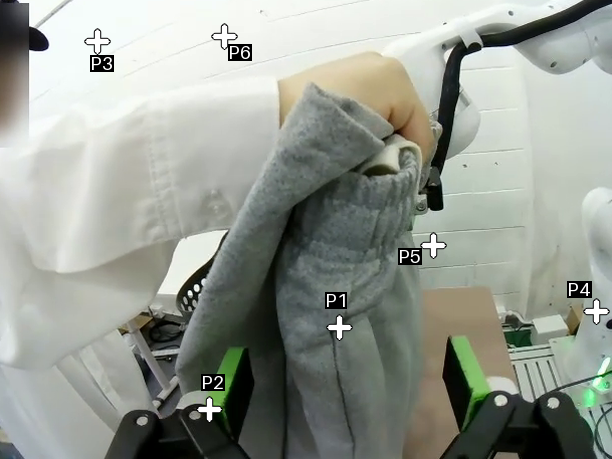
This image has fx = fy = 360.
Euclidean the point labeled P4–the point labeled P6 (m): 1.8
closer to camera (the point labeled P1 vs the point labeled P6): point labeled P1
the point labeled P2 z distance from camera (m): 0.1
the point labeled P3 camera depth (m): 1.7
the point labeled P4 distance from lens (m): 0.5
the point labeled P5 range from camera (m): 1.7
